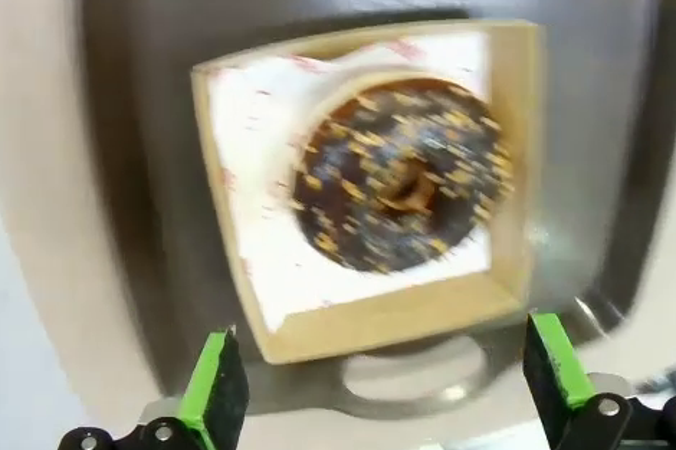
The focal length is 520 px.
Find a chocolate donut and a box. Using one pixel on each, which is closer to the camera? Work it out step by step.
Chocolate donut: pixel (404, 167), depth: about 20.3 cm
Box: pixel (472, 299), depth: about 25.4 cm
Depths: 20.3 < 25.4
Closer to the camera: chocolate donut
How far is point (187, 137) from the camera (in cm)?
21.5
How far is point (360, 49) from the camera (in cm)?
20.4
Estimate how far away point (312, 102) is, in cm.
21.2
